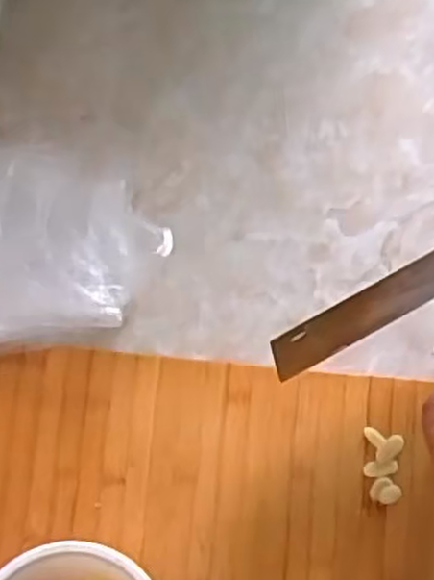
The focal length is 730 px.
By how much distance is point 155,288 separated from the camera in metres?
0.615

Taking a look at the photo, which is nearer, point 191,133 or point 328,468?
point 328,468

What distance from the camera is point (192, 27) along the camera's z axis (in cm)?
67.9

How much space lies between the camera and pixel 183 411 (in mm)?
583

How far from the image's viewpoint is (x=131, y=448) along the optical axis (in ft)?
1.926

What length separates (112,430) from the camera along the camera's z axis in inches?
23.38

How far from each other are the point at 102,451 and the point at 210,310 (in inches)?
5.63

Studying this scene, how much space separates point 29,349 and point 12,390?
0.125 ft

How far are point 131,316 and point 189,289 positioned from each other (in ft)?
0.174

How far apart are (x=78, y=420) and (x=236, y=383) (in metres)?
0.132

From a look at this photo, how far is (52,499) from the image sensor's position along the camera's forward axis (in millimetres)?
595

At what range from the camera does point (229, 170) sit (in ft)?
2.115

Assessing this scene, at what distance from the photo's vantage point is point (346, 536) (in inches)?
21.89

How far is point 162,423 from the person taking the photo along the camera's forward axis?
0.583 metres

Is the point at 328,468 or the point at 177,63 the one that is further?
the point at 177,63

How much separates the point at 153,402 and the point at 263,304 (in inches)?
4.76

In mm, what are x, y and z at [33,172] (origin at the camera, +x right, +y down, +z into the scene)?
(-148, -95, 613)

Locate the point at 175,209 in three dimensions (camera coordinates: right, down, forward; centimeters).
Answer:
(-3.5, -6.9, 64.2)

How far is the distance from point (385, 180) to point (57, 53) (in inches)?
12.39

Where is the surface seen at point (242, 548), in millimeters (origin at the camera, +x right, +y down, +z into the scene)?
(20, 200, 565)

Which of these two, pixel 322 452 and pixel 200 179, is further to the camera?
pixel 200 179
